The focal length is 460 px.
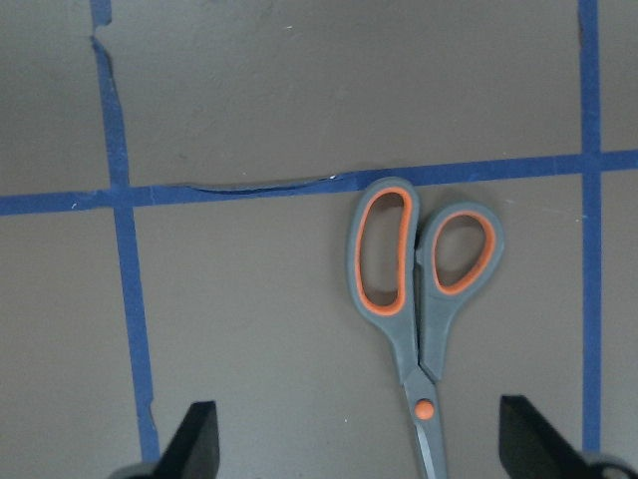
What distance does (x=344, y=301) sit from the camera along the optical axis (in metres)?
0.242

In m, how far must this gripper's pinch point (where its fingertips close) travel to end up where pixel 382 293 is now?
0.089

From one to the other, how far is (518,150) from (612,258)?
7.7 centimetres

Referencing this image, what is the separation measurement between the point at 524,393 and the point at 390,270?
100mm

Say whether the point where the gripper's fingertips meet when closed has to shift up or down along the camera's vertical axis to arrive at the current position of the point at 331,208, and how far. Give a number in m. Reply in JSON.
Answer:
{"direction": "up", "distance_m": 0.075}

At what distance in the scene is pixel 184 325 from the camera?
0.241 metres

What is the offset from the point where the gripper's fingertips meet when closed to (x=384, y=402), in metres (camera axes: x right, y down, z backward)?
(0.022, 0.029, -0.088)

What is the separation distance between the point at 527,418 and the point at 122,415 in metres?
0.206

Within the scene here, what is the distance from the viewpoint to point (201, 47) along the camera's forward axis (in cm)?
22.7

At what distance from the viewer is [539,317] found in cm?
24.5

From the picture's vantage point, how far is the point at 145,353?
242 millimetres

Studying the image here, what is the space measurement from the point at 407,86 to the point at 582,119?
0.299ft

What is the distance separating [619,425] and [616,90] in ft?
0.588

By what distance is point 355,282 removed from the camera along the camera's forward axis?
23.6 centimetres

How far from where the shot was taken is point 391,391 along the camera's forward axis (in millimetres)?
248

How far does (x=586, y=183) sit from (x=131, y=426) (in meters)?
0.271

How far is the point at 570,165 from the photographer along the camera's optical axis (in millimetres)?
237

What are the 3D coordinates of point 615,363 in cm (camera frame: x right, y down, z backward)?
(15.9, 6.6, -24.9)

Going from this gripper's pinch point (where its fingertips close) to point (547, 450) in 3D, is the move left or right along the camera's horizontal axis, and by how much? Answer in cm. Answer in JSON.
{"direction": "right", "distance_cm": 4.4}

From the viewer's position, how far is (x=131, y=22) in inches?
8.85

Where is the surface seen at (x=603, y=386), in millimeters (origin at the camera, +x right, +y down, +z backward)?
(154, 79, -250)

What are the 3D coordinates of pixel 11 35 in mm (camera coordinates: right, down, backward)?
(-151, -100, -224)
